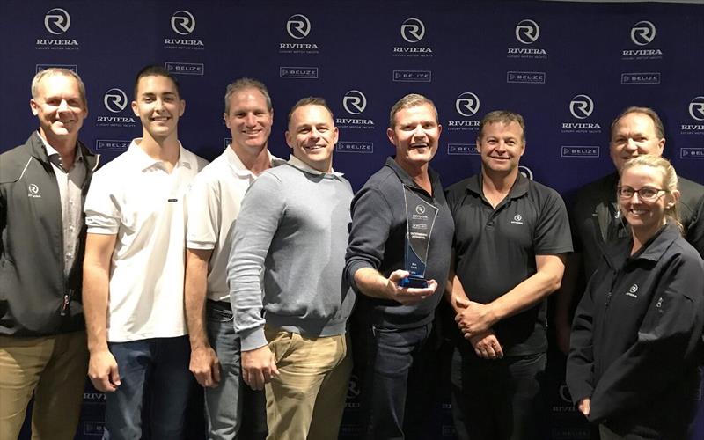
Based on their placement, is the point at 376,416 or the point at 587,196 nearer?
the point at 376,416

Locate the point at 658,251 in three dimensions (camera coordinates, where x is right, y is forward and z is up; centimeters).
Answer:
(102, 204, -10)

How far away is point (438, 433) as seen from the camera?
3.21 m

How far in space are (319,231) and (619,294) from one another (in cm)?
109

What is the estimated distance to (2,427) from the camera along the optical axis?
7.93 feet

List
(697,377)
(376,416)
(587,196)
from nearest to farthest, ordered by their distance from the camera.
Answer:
1. (697,377)
2. (376,416)
3. (587,196)

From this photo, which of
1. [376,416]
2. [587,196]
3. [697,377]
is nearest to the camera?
[697,377]

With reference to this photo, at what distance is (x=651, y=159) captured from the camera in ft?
7.00

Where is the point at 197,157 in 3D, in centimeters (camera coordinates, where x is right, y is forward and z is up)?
(-68, 271, 27)

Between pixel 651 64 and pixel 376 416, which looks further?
pixel 651 64

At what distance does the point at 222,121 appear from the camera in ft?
10.3

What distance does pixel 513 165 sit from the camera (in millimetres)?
2658

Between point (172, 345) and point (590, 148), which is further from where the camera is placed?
point (590, 148)

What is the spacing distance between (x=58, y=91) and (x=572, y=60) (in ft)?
7.96

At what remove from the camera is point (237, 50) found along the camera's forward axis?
3.11m

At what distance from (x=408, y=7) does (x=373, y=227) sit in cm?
140

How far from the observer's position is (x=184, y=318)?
2.49 metres

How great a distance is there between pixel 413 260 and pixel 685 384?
997 mm

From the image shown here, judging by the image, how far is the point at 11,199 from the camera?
2387 mm

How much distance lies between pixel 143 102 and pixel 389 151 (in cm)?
124

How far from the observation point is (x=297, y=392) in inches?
91.6

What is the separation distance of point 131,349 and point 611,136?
91.4 inches

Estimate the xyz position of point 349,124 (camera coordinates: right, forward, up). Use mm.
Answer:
(-11, 3160, 493)
